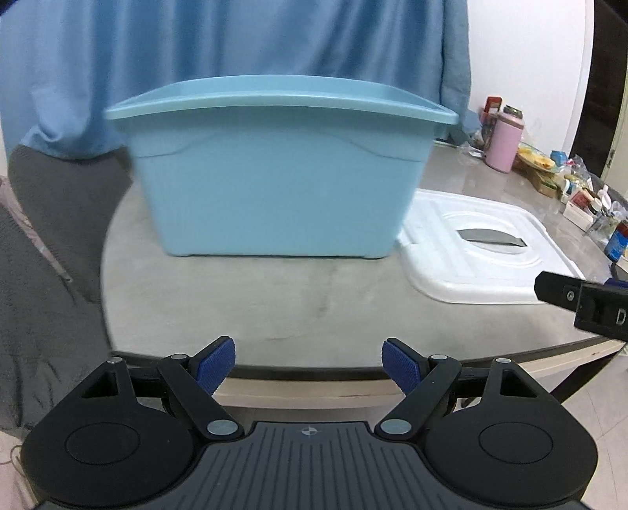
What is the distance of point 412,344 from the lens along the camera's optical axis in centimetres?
25.2

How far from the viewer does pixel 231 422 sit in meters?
0.06

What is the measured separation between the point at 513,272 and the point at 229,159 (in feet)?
1.19

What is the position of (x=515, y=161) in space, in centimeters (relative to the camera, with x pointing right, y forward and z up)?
(62.2, 71.4, 35.1)

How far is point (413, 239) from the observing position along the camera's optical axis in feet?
1.16

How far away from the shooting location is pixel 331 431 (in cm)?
5.9

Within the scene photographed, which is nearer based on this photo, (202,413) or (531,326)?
(202,413)

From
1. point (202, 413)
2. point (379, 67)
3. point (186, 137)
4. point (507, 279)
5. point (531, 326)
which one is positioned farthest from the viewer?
point (379, 67)

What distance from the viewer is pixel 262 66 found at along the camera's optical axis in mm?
626

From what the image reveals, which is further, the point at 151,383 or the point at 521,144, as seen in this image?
the point at 521,144

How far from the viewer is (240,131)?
0.719 feet

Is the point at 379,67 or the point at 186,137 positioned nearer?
the point at 186,137

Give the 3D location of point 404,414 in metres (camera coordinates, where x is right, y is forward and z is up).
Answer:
(0.022, 0.066, -0.036)

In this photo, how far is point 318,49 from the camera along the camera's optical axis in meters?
0.58

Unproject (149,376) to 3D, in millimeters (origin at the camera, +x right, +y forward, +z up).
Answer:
(-56, 81, -34)

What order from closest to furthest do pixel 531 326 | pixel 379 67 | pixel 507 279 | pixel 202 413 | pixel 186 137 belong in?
pixel 202 413, pixel 186 137, pixel 531 326, pixel 507 279, pixel 379 67

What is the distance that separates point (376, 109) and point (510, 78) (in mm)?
966

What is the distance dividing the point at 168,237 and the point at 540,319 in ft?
1.47

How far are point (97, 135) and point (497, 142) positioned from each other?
1.15 m

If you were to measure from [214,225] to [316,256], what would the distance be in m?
0.12

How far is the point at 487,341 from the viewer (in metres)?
0.26

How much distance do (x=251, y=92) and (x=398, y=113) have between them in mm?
118

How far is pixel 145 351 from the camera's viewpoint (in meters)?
0.22
